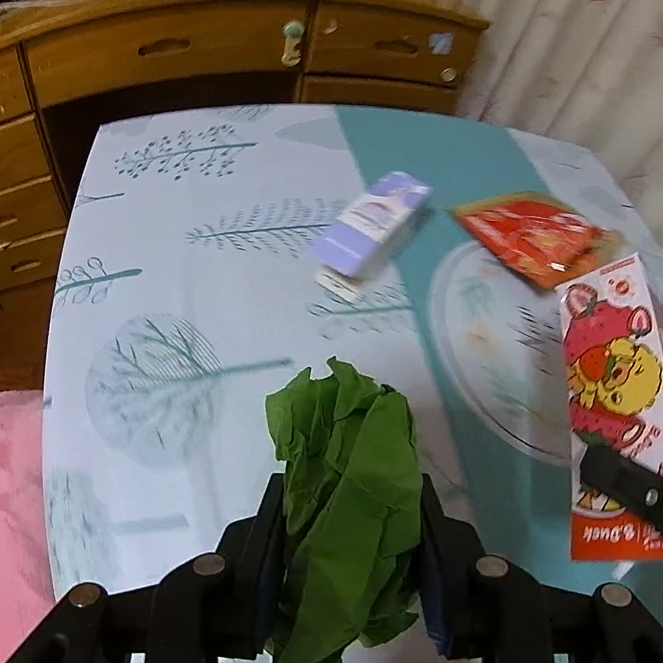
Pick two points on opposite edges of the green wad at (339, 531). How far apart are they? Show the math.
True size ≈ 3.1 cm
Edges: (285, 531), (421, 533)
Size in the image = sqrt((421 - 285)^2 + (533 - 531)^2) = 136 px
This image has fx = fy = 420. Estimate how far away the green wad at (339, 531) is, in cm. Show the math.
Depth = focal length * true size / size in the image = 420 * 3.1 / 136 = 9.6 cm
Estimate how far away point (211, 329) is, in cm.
24.9
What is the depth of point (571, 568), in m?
0.23
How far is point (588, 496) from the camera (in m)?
0.15
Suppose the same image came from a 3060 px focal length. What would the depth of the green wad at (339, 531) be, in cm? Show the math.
Depth = focal length * true size / size in the image = 3060 * 3.1 / 136 = 69.8 cm
